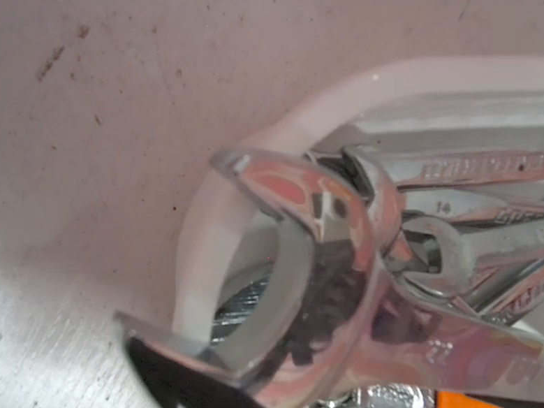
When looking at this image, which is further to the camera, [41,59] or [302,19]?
[302,19]

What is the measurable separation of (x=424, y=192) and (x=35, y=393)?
0.429 ft

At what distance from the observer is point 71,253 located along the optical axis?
127 mm

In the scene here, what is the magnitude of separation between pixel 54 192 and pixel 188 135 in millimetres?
39

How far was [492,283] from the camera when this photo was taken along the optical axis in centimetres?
16.8

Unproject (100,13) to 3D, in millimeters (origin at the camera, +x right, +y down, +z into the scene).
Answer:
(-44, -45, 122)

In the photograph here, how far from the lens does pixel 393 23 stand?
154 millimetres

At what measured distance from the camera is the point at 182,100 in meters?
0.132

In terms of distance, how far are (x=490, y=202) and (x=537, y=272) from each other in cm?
3.3

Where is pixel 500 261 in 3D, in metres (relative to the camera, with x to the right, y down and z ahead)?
(0.074, 0.018, 0.156)

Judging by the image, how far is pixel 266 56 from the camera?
0.140 m

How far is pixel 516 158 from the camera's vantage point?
0.163 m

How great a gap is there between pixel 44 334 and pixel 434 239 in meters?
0.119

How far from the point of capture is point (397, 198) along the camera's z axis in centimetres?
13.8

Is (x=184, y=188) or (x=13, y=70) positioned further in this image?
(x=184, y=188)

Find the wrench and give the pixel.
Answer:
(483, 363)

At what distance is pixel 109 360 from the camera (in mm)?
134
